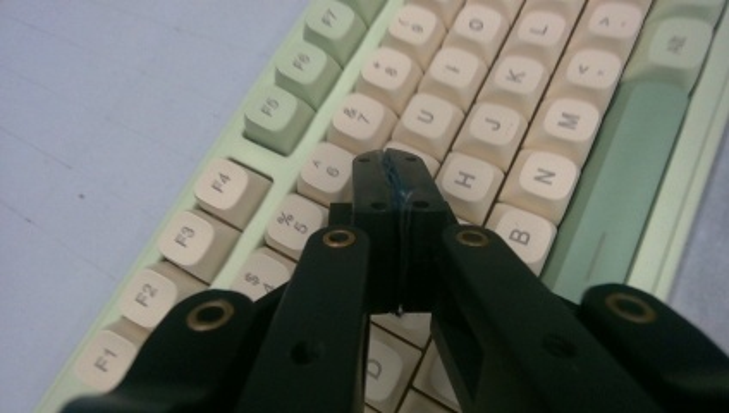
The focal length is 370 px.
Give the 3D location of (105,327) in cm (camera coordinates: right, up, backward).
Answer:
(-7.2, -3.4, -10.3)

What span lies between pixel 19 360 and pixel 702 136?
25.4cm

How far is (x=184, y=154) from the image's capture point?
0.556 feet

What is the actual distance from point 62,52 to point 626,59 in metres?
0.277

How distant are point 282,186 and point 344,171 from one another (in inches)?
0.85

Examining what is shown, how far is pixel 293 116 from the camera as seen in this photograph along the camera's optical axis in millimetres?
118

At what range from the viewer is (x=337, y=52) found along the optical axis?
12.7cm

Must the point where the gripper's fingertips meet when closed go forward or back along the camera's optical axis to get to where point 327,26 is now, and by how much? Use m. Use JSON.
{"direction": "forward", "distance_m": 0.018}

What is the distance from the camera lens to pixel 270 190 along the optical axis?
0.390ft

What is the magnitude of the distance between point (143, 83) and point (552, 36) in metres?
0.189

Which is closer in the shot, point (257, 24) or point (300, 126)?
point (300, 126)

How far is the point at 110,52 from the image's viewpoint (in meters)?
0.205

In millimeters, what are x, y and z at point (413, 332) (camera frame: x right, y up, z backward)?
(12, -31, -92)

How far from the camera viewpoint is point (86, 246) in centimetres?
16.3

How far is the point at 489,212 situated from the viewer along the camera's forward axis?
0.353ft

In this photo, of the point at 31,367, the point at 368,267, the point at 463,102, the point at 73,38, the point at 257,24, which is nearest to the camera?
the point at 368,267

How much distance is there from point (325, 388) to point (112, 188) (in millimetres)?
171

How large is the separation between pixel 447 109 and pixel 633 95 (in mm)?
52

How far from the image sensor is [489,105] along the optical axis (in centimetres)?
11.2

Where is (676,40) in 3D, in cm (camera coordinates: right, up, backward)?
(9.1, 4.9, -10.9)

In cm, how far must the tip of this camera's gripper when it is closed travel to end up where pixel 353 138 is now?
1.9

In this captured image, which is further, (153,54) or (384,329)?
(153,54)

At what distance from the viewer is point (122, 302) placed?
0.104 metres

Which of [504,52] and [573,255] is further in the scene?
[504,52]

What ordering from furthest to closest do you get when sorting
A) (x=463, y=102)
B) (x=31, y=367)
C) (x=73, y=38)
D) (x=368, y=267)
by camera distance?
1. (x=73, y=38)
2. (x=31, y=367)
3. (x=463, y=102)
4. (x=368, y=267)

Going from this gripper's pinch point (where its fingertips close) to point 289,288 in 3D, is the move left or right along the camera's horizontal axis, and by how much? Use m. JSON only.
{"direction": "left", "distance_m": 0.018}

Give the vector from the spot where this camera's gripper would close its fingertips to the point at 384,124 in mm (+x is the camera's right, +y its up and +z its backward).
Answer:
(1, 21, -7)
